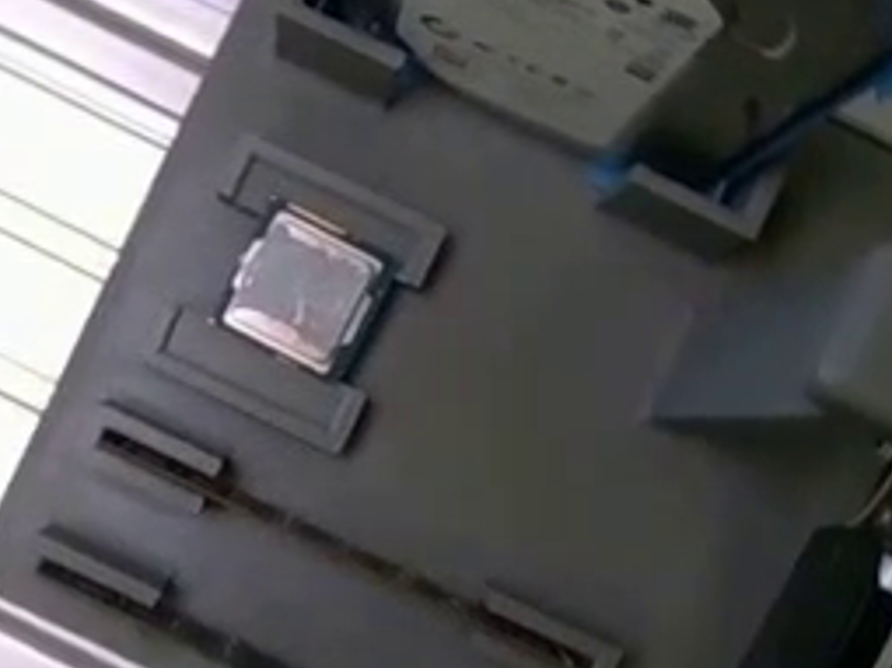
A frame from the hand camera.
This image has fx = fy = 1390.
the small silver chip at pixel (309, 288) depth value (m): 0.349
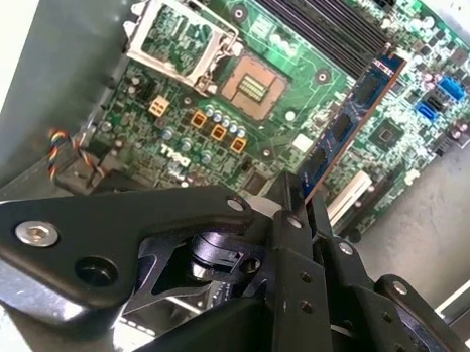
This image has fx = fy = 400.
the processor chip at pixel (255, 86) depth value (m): 0.307
